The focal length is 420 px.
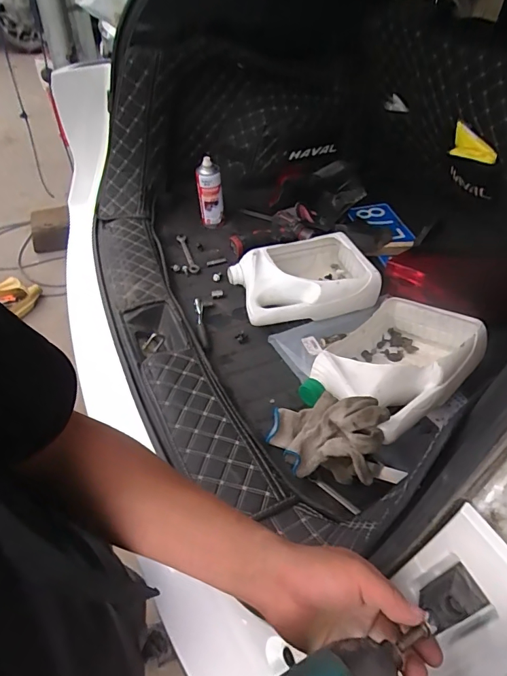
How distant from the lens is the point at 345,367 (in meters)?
0.714

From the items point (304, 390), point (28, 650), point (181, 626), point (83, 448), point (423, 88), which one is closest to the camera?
point (28, 650)

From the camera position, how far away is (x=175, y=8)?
1.029 metres

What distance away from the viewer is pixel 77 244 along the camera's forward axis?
4.422 feet

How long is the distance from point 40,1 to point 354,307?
6.382 ft

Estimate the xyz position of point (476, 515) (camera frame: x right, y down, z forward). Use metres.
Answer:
(0.159, 0.127, 0.300)

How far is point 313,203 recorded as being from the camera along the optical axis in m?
1.160

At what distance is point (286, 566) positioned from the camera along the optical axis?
0.325 m

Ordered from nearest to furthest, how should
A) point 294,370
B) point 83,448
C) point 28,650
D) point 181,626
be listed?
1. point 28,650
2. point 83,448
3. point 181,626
4. point 294,370

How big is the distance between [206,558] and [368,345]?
0.623 meters

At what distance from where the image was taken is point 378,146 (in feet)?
3.869

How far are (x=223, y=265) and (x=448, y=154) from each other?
1.896ft

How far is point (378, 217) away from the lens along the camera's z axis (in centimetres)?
121.0

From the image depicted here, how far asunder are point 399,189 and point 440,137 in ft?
0.696

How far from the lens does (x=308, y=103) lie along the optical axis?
1211mm

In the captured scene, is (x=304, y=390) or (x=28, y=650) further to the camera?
(x=304, y=390)

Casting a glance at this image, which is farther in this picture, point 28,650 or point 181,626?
point 181,626

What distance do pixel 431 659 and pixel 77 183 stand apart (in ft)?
4.656

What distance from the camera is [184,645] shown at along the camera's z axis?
0.568 meters

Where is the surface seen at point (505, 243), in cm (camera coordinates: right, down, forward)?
(53.9, -20.1, 89.8)

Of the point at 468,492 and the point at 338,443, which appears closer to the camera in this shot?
the point at 468,492

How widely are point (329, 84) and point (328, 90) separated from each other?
0.051 ft

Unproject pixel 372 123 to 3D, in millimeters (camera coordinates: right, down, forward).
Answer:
(333, -601, 1179)
